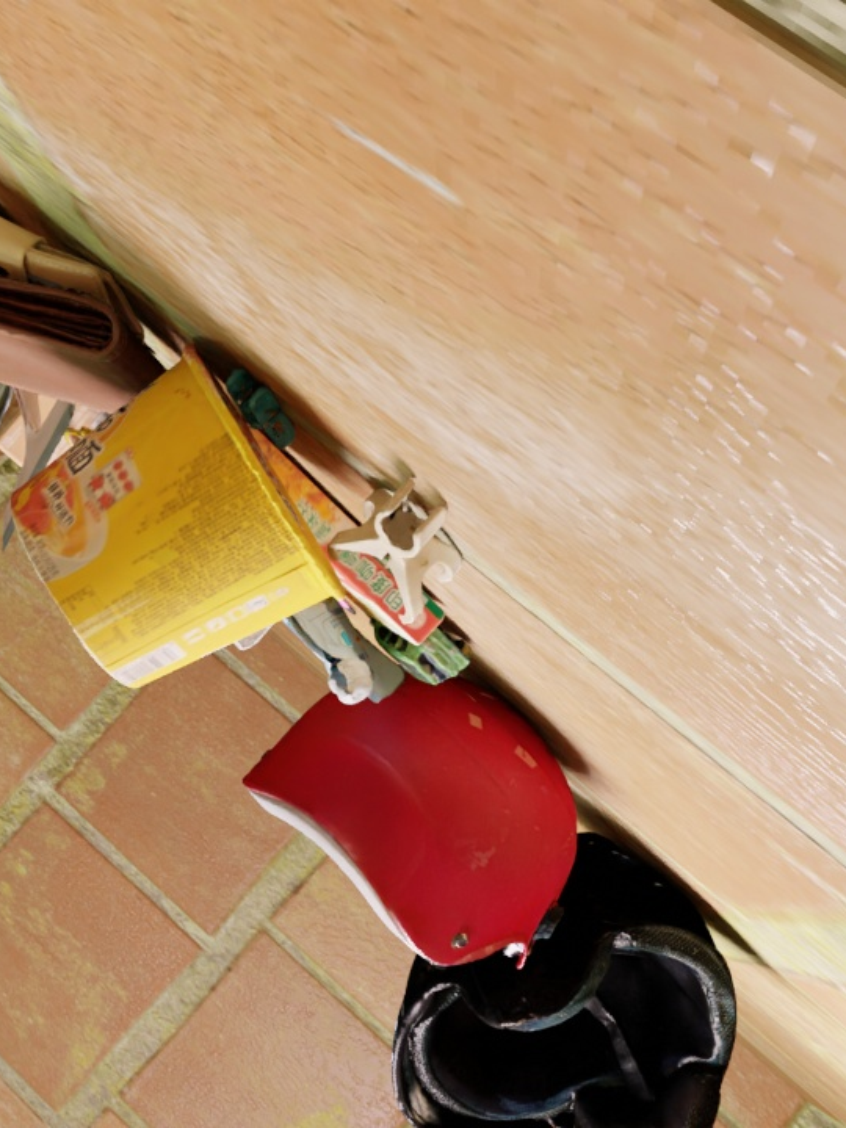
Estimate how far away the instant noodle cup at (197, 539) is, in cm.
66.6
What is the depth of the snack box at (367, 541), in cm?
79.0
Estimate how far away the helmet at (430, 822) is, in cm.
94.7
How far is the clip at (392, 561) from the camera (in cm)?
61.0
